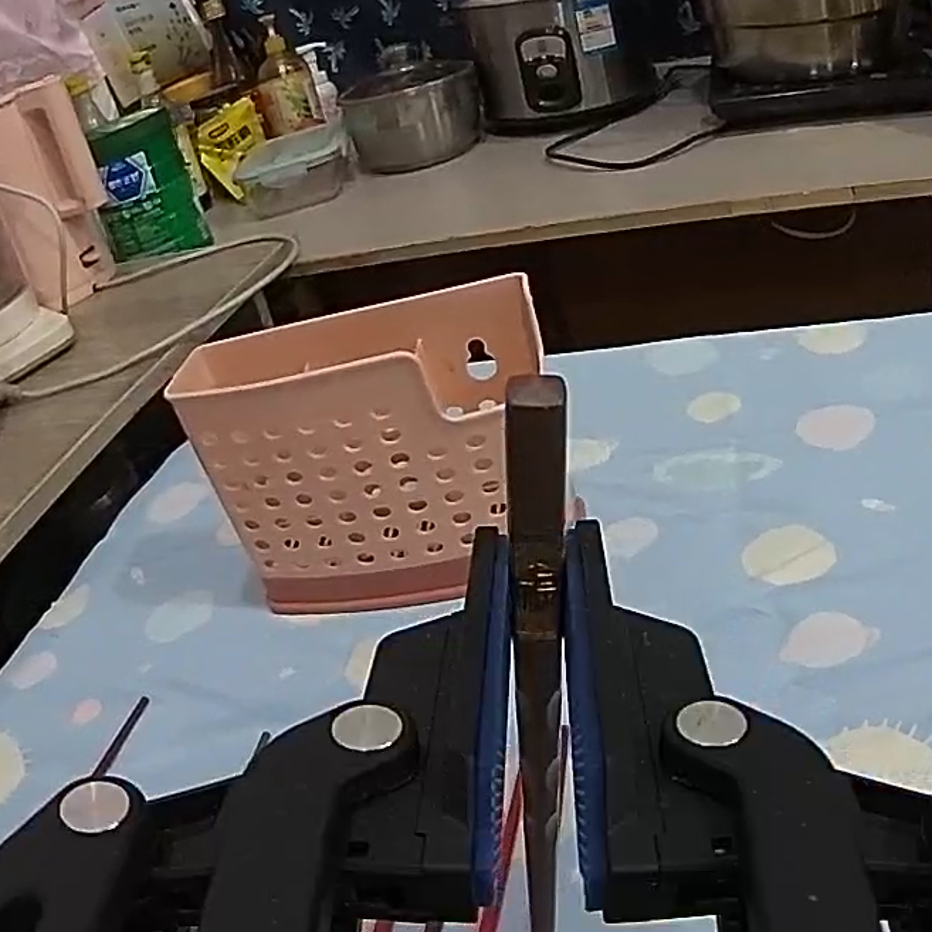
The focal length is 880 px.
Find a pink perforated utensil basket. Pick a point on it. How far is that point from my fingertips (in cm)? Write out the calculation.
Where the fingertips would meet: at (547, 582), depth ≈ 12.9 cm
Pink perforated utensil basket: at (348, 439), depth ≈ 41.2 cm
Forward = object depth − fingertip depth = 41.2 − 12.9 = 28.3 cm
Right of the fingertips ≈ -9.2 cm
Down from the fingertips ≈ 1.1 cm
Total distance = √(forward² + right² + down²) = √(28.3² + (-9.2)² + 1.1²) = 29.8 cm
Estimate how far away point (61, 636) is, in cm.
47.9
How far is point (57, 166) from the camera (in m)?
0.836
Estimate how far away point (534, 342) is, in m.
0.442
